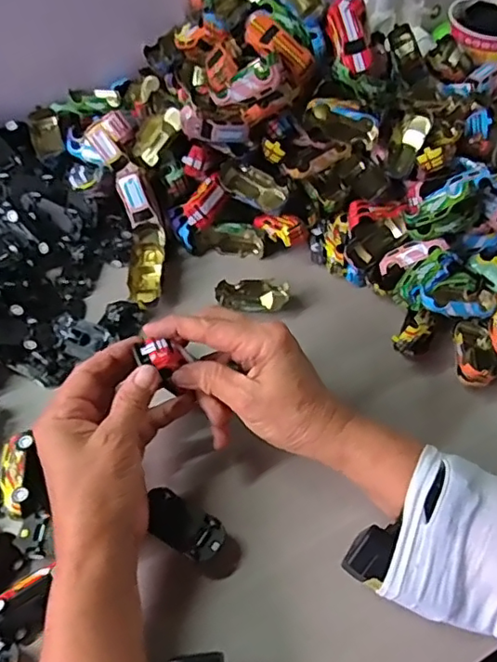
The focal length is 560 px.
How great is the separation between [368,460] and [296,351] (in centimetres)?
8.3

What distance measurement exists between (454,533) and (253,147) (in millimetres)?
375

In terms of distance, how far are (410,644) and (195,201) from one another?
38.5cm

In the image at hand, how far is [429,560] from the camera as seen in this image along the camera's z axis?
0.313m

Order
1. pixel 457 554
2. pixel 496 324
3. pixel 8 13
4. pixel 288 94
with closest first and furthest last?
pixel 457 554 → pixel 496 324 → pixel 288 94 → pixel 8 13

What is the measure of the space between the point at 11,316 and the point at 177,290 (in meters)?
0.134

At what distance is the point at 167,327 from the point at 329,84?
27.0cm

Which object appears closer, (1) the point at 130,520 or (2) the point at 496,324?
(1) the point at 130,520

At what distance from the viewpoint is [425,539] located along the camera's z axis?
12.40 inches

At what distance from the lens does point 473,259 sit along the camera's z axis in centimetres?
47.8

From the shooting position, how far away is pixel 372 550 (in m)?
0.327

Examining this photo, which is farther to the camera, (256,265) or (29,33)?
(29,33)

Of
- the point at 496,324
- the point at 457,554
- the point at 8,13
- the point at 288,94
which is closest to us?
the point at 457,554

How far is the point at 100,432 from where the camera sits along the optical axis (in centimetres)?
33.4

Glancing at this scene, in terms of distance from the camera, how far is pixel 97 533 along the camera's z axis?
0.311m

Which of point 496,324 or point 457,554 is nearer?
point 457,554

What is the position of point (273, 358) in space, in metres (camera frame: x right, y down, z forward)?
(0.016, 0.018, 0.345)

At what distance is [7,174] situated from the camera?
1.765 feet

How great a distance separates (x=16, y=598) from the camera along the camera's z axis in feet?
1.120

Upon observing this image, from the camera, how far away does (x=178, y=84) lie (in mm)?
570

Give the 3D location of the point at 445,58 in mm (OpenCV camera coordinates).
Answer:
(218, -300, 619)

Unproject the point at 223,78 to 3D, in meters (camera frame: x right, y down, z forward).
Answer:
(-0.018, -0.198, 0.462)

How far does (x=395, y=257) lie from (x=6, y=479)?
1.130ft
